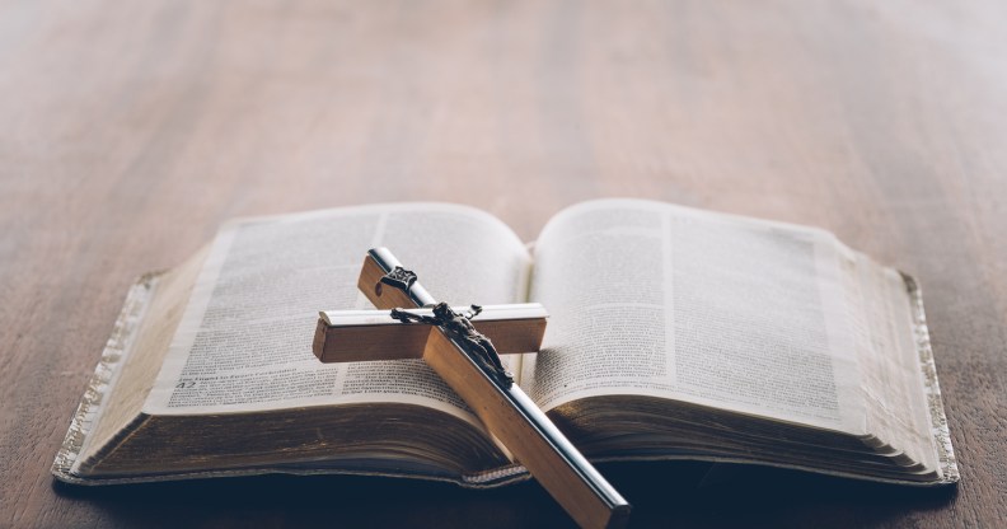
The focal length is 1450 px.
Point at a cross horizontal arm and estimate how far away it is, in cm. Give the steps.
Location: (412, 338)
Edge pixels: (315, 338), (544, 326)
Size in pixels = √((544 − 315)² + (338 − 326)²) = 229 px
Actual size ≈ 8.3 cm
Depth = focal length × actual size ÷ size in pixels = 1450 × 8.3 ÷ 229 = 52.6 cm
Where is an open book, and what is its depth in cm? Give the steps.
Location: (599, 365)
Edge pixels: (103, 359), (923, 340)
Size in pixels = √((923 − 103)² + (359 − 340)²) = 820 px
Actual size ≈ 31.0 cm
Depth = focal length × actual size ÷ size in pixels = 1450 × 31.0 ÷ 820 = 54.8 cm
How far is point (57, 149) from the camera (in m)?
0.717
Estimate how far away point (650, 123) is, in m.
0.744
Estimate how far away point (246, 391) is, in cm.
52.4
